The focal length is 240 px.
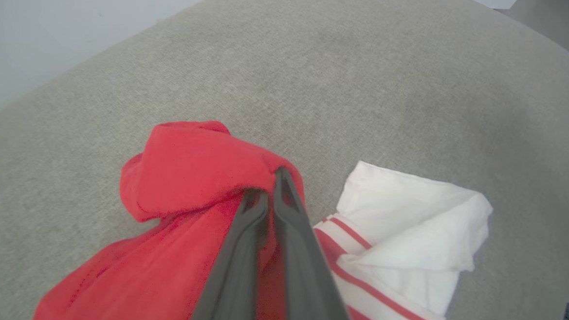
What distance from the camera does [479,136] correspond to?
0.207 metres

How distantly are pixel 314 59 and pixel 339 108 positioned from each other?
0.231 ft

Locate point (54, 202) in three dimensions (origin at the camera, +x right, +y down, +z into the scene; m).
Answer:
(-0.168, 0.031, 0.165)

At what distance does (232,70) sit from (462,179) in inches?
8.83

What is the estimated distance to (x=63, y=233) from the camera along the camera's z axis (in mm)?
153

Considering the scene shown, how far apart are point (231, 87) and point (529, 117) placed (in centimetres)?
29.0

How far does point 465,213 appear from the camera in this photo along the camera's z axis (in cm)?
13.0

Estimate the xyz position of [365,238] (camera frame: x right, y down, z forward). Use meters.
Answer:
(0.049, 0.047, 0.144)

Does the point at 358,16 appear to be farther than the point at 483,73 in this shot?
Yes

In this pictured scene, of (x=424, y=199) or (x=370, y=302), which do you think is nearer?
(x=370, y=302)

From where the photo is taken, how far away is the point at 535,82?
0.246m

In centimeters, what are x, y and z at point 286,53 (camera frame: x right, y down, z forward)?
(0.2, -11.3, 25.1)

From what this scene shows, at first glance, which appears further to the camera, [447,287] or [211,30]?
[211,30]

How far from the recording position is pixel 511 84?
242mm

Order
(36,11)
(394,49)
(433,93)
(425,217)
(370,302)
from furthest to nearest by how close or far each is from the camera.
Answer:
(36,11), (394,49), (433,93), (425,217), (370,302)

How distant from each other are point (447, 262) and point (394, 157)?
8.9 cm

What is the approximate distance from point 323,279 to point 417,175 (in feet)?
0.501

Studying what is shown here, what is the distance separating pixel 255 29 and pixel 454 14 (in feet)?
0.891

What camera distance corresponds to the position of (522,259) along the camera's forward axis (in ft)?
0.537

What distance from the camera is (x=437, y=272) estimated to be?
0.387ft

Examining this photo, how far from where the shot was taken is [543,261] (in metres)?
0.163

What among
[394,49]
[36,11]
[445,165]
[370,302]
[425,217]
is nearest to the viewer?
[370,302]

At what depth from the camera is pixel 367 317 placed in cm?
10.7
